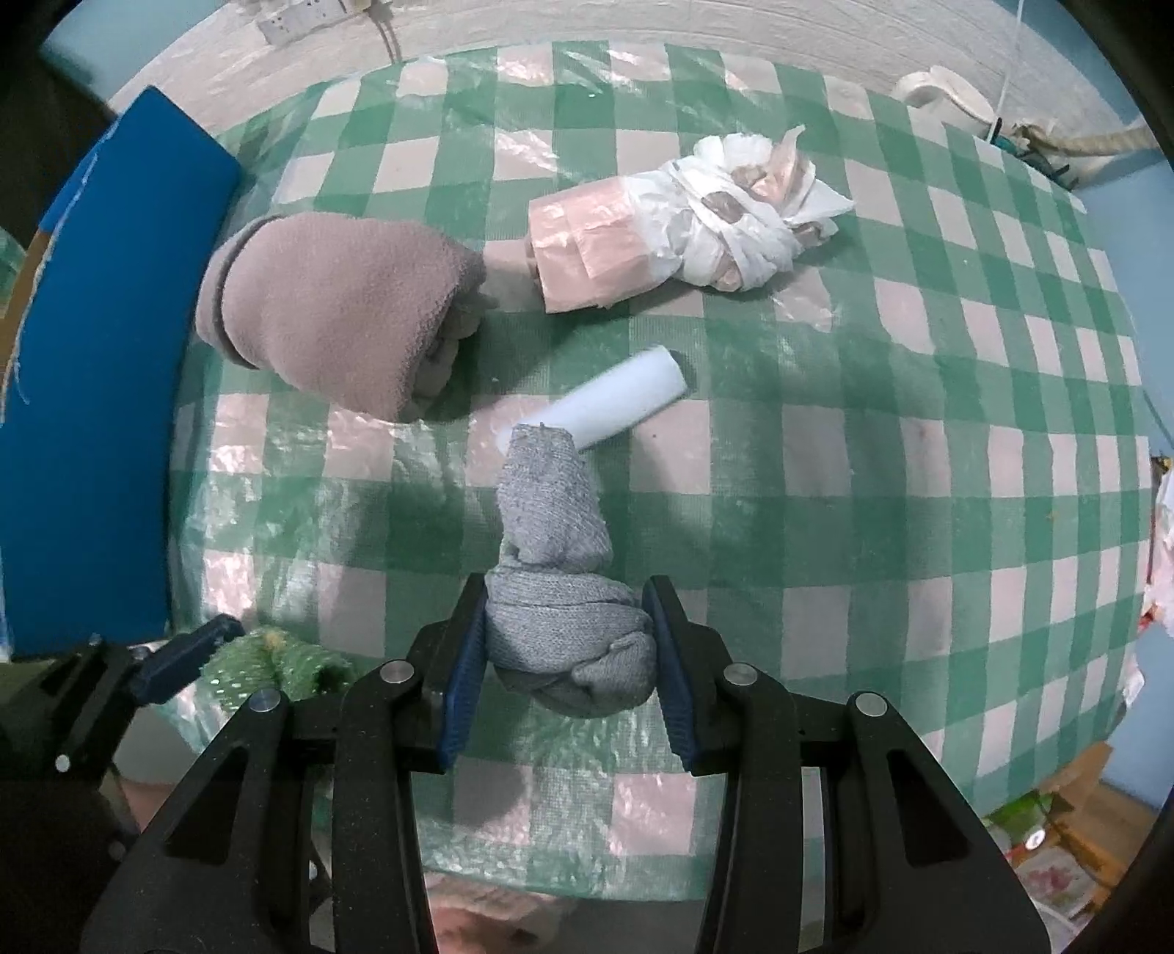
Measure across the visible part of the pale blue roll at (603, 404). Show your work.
Real size ≈ 2.1 cm
Edge pixels: (590, 380), (619, 432)
Apparent size = sqrt((619 - 590)^2 + (432 - 380)^2) = 60 px
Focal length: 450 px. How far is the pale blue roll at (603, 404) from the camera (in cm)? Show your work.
Depth = focal length * real size / apparent size = 450 * 2.1 / 60 = 15.8 cm
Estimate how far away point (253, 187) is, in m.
0.18
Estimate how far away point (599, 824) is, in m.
0.13
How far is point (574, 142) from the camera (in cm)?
16.9
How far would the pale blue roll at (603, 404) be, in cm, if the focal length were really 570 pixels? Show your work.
Depth = focal length * real size / apparent size = 570 * 2.1 / 60 = 19.9 cm
